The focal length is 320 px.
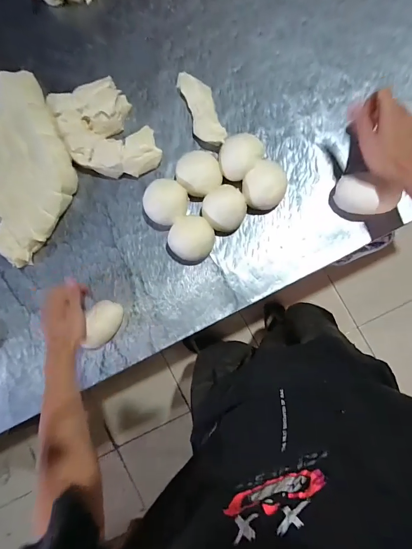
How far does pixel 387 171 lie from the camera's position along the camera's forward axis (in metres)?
0.429

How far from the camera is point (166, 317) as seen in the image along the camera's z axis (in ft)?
1.911

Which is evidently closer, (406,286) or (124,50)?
(124,50)

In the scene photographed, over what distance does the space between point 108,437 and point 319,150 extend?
1.496 meters

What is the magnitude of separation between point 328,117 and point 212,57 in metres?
0.238

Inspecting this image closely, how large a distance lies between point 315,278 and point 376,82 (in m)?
0.940

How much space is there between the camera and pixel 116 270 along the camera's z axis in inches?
23.83

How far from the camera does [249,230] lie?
0.568 metres

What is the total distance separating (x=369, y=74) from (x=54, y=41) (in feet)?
1.970

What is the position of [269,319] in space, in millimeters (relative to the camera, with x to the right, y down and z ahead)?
(276, 197, 1384)

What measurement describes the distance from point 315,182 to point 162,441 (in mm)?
1425

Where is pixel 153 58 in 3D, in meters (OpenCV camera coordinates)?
(-0.099, -0.410, 0.604)

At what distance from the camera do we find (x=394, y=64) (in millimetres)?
534

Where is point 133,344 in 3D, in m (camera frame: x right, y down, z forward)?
(-0.136, 0.132, 0.594)

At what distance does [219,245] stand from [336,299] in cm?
97.7

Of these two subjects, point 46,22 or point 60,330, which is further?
point 46,22

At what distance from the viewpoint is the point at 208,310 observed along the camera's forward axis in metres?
0.573

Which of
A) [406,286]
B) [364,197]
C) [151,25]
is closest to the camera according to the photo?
[364,197]

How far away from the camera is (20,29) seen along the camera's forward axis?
2.124 feet

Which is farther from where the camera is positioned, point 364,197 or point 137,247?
point 137,247

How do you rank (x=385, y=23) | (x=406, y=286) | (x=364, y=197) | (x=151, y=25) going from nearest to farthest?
(x=364, y=197) < (x=385, y=23) < (x=151, y=25) < (x=406, y=286)

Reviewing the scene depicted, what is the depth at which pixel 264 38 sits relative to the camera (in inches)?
22.35

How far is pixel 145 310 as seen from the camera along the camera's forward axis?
23.27 inches
